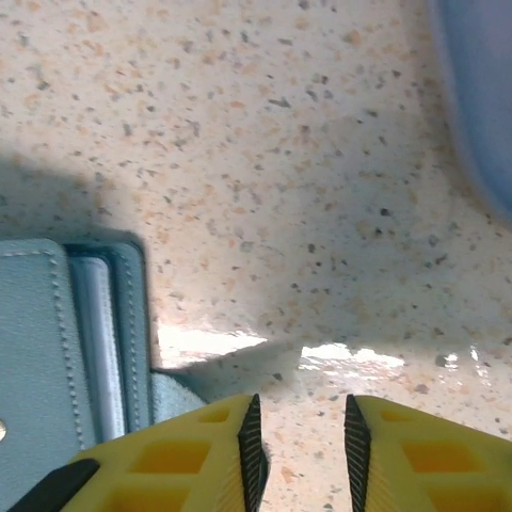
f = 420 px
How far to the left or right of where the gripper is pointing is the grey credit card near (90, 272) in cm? 6 cm to the left.
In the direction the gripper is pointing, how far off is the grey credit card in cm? 3 cm.
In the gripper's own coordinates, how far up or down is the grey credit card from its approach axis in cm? 2 cm up.
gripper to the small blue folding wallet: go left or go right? Left.
